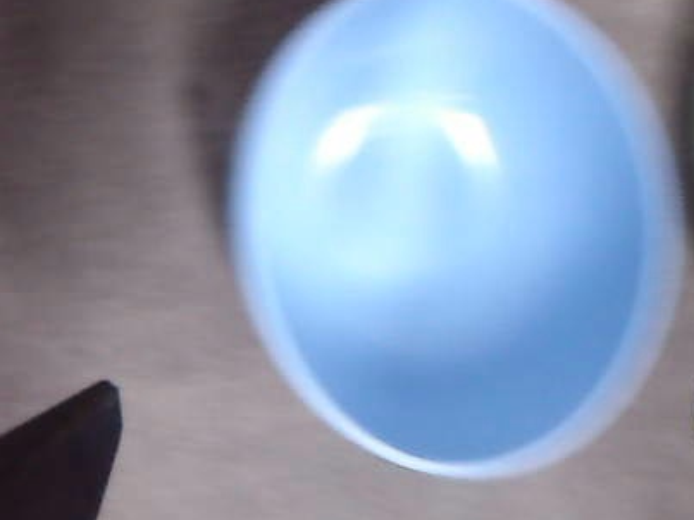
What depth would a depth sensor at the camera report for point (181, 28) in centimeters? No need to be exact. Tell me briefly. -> Looks like 23cm.
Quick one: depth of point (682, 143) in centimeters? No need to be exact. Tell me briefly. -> I'd say 31cm.
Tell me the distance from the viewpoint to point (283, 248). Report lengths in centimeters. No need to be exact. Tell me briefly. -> It's about 23cm away.
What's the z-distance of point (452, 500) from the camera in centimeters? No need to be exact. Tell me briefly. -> It's roughly 27cm from the lens.
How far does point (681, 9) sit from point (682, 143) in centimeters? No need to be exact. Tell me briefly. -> They're about 6cm apart.
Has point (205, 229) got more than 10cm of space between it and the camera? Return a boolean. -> True
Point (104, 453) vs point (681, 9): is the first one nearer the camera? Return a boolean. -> True
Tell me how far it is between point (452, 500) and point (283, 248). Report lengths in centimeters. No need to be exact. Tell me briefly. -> Close to 11cm.
